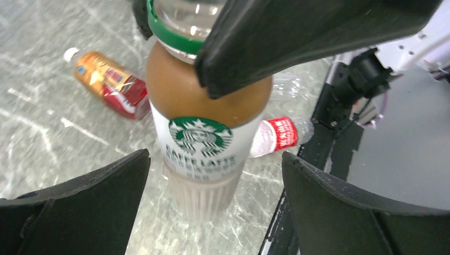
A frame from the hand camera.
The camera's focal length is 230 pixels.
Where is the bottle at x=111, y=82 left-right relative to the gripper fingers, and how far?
left 19.5cm
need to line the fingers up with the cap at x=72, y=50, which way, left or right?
left
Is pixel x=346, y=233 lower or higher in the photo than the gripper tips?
lower
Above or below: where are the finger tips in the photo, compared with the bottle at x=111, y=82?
below
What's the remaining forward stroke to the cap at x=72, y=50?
29.8cm
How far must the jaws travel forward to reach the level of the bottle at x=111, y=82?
23.4cm
